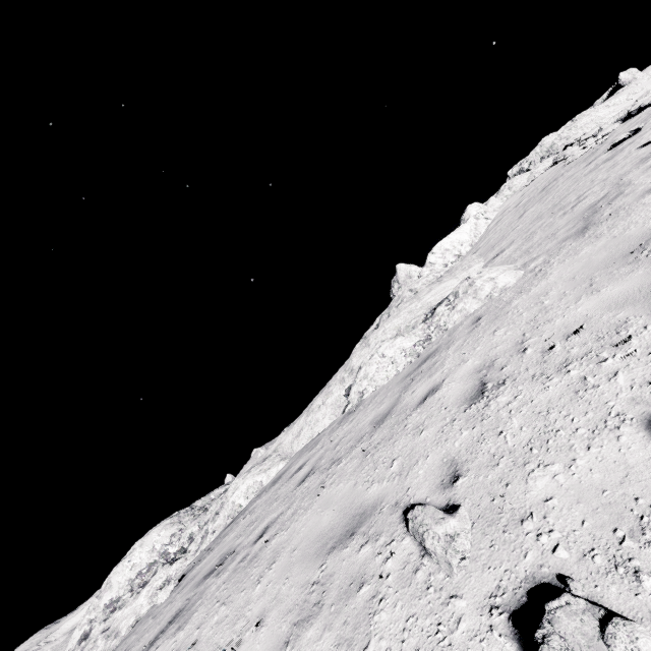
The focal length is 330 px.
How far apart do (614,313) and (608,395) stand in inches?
57.0

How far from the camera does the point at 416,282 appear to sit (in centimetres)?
1756

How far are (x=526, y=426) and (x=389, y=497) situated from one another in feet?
5.54

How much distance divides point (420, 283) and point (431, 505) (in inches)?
571

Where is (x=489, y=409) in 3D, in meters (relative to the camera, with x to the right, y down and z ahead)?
(1.92, 0.98, 3.80)

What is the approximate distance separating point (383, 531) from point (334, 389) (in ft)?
25.1

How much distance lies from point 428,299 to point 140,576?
13.0m

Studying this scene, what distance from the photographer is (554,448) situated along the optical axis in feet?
9.13

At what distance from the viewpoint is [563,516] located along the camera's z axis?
2273 millimetres

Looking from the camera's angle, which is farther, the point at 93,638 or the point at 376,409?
the point at 93,638

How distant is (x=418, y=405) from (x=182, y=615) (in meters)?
5.30

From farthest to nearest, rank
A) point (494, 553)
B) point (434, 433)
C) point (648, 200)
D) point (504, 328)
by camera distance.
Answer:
point (648, 200) → point (504, 328) → point (434, 433) → point (494, 553)

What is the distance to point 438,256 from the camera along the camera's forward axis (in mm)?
19000

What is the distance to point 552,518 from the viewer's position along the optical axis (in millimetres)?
2307

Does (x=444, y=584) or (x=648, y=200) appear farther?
(x=648, y=200)

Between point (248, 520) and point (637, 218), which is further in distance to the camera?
point (248, 520)

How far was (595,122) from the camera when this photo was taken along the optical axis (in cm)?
5097

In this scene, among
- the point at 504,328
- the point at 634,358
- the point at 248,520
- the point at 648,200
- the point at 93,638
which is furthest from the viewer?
the point at 93,638

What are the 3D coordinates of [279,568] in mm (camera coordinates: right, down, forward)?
(-604, 3168, 4250)

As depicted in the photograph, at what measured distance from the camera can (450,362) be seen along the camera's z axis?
579 cm

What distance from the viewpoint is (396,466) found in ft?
13.8

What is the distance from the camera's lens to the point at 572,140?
3030cm

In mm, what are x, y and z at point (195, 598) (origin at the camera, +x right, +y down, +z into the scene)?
(-2261, 4762, 5676)
